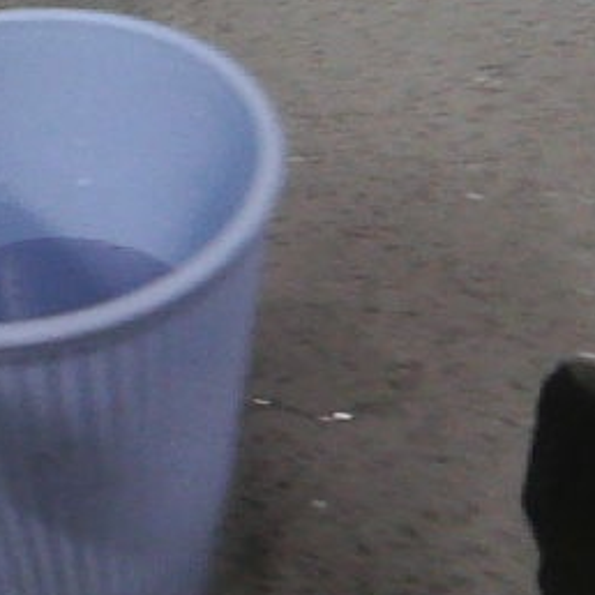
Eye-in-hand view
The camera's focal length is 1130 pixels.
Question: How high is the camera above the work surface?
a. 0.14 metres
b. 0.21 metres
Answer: b

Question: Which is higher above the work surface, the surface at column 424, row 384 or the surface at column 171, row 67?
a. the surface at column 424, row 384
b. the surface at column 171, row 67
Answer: b

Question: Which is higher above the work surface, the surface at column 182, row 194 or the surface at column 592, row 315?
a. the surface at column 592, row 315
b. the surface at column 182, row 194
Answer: b

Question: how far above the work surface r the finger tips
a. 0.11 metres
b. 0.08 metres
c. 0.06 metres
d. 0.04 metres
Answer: a

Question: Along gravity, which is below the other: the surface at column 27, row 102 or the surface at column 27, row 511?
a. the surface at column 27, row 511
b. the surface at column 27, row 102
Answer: a

